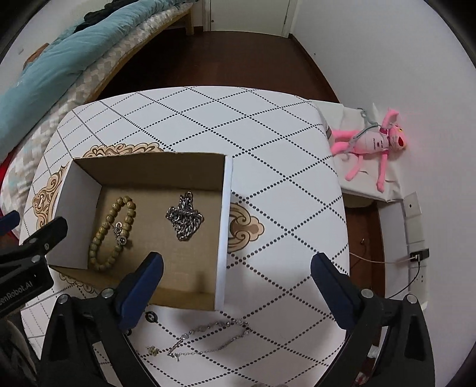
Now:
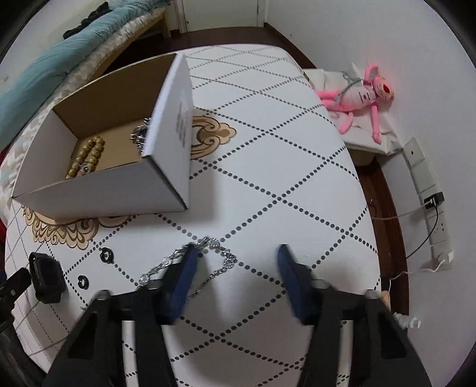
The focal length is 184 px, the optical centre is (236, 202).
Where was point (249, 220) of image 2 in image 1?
[264, 306]
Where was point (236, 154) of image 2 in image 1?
[261, 252]
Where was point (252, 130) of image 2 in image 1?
[277, 229]
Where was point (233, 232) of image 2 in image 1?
[252, 313]
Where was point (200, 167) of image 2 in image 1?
[232, 261]
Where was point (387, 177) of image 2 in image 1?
[382, 221]
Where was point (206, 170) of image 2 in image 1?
[237, 264]
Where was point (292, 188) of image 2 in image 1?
[298, 284]
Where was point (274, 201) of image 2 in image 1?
[283, 294]
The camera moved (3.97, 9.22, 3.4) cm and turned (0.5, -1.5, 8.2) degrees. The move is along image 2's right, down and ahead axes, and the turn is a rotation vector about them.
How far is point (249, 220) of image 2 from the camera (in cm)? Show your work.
Match in image 1: (264, 306)
Lens distortion: too large to triangulate
Depth ≈ 13.4 cm
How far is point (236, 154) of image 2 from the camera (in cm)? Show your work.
Match in image 1: (261, 252)
Lens distortion: small
Corrected for the turn = (261, 252) rotated by (-0.5, 1.5, -8.2) degrees = (273, 249)
Parallax in y = 249 - 154 = 95 px
Pixels from centre = 249 - 202 = 47 px
Depth = (focal length × move down - pixels from centre × move ahead) / parallax = (184 × 9.22 - 47 × 3.4) / 95 = (1696.48 - 159.8) / 95 = 1536.68 / 95 = 16.2 cm
